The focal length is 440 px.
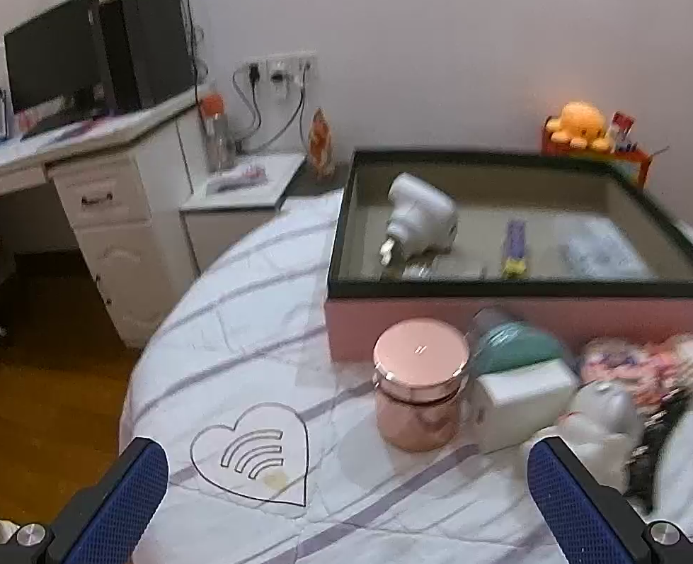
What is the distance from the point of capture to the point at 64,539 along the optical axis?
0.191 feet

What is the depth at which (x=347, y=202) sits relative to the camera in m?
0.350

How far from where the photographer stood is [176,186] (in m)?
1.176

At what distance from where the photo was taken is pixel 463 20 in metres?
1.136

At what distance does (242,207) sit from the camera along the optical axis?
1.171 m

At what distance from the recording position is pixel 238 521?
0.585ft

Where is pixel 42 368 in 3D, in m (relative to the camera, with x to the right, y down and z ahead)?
(-1.113, 0.293, 1.294)

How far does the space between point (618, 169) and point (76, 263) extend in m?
2.177

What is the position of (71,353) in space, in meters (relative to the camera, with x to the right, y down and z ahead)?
(-1.007, 0.243, 1.356)

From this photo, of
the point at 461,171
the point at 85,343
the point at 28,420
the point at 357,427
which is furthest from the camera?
the point at 85,343

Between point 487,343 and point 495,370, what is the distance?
0.57 inches

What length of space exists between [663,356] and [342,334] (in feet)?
0.682

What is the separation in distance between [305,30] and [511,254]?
1.216 meters

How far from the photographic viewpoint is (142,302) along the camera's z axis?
122.7 cm

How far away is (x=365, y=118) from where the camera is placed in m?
1.360

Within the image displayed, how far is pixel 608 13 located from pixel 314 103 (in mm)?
1035

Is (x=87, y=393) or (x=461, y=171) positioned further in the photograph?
(x=87, y=393)

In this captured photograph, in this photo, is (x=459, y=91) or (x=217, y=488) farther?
(x=459, y=91)

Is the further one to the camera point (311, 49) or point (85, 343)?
point (85, 343)

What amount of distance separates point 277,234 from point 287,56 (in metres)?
1.108

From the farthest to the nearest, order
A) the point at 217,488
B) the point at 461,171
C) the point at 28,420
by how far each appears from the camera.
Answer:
the point at 28,420
the point at 461,171
the point at 217,488

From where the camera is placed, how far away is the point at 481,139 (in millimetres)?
1344

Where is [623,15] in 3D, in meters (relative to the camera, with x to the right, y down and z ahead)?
(0.891, -0.883, 1.004)
